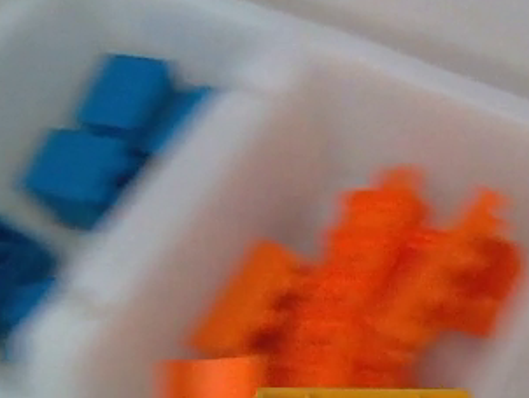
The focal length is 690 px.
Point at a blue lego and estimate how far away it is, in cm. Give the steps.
Location: (132, 88)
Opposite edges: (109, 134), (147, 59)
Size in the image = √((147 - 109)² + (134 - 59)²) = 84 px
Real size ≈ 3.8 cm
Depth = focal length · real size / size in the image = 690 · 3.8 / 84 = 31.2 cm
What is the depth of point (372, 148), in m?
0.260
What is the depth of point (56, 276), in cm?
29.3
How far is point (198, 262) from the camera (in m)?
0.231
